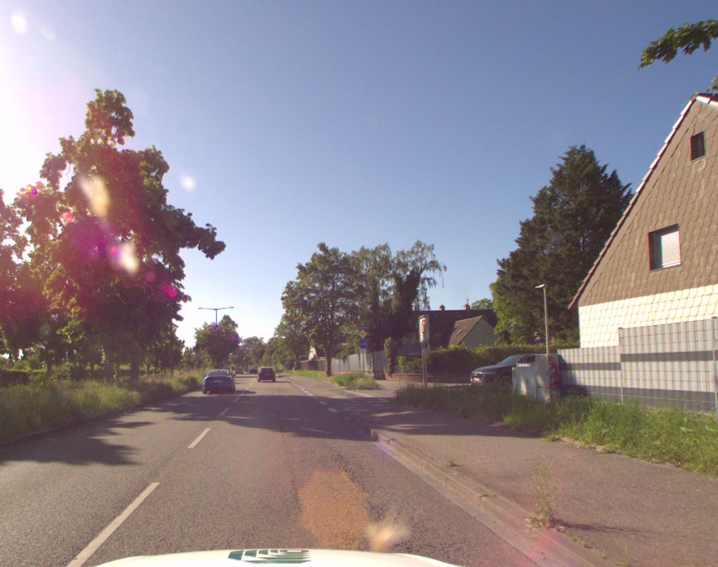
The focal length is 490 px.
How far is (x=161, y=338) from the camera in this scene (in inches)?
1033

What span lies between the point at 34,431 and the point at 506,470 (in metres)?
9.96

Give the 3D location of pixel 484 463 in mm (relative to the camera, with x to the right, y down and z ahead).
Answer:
(1677, 2463, 6990)

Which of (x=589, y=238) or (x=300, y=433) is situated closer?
(x=300, y=433)

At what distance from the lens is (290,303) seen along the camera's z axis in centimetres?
4115

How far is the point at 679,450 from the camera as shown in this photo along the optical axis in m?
6.45

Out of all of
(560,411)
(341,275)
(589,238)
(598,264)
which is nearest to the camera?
(560,411)

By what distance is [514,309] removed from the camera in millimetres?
46059

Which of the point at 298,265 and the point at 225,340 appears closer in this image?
the point at 298,265

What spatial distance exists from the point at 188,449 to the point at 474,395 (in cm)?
817

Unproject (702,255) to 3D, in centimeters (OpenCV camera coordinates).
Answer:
(864, -54, 1510)

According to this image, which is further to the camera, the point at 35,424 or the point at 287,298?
the point at 287,298

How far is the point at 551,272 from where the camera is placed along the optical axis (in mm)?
40672

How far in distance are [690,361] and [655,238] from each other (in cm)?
608

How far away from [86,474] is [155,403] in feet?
50.1

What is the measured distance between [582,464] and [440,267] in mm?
51061

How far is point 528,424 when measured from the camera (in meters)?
9.51

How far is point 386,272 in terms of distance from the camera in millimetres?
51471

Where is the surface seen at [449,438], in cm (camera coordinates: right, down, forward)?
(158, 281, 920)

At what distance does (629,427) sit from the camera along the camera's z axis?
25.7 ft

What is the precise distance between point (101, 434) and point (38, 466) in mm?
3868

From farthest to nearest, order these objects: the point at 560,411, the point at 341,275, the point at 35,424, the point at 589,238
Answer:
the point at 341,275, the point at 589,238, the point at 35,424, the point at 560,411

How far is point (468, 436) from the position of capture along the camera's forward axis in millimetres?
9215
